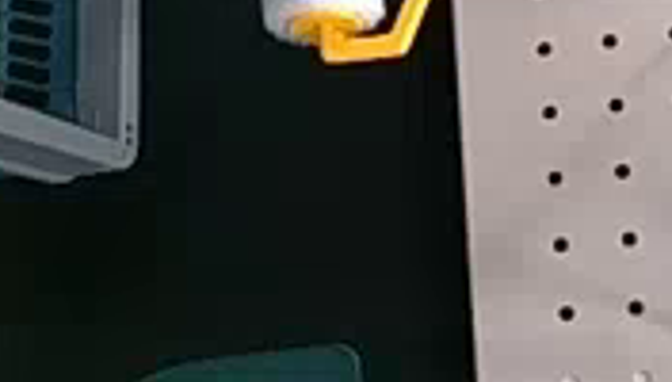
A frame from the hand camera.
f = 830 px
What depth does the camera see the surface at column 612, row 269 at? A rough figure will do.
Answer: about 0.33 metres
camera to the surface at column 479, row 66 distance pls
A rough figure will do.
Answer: about 0.36 metres
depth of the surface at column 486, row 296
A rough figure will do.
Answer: about 0.35 metres
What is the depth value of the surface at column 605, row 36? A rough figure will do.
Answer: about 0.35 metres
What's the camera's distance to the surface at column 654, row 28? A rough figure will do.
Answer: about 0.34 metres
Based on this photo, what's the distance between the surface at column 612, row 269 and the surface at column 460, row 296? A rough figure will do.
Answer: about 0.07 metres
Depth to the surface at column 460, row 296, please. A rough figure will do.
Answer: about 0.37 metres
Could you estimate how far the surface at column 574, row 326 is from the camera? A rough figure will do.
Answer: about 0.33 metres
